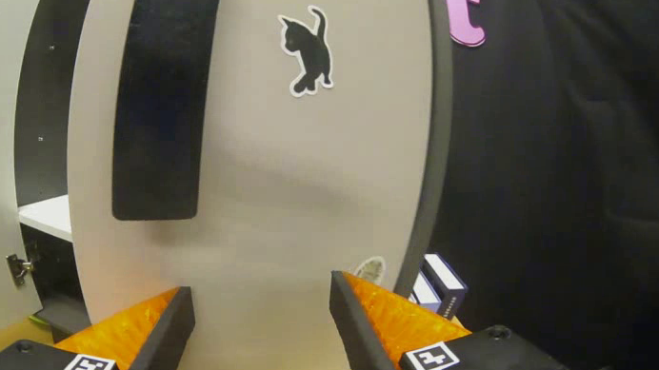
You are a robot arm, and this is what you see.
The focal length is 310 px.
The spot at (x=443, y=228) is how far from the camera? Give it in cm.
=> About 74.1 cm from the camera.
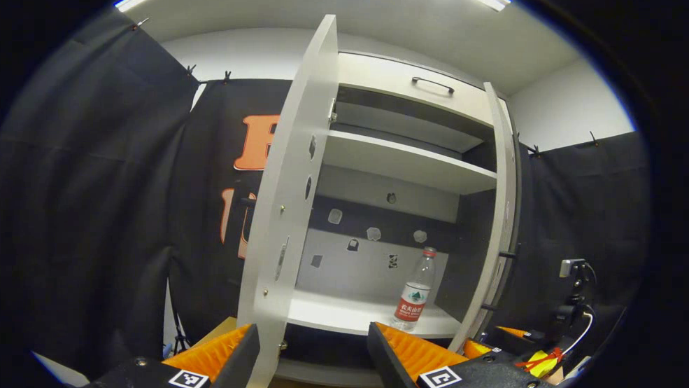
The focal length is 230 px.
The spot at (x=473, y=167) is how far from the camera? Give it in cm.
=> About 49.2 cm from the camera.
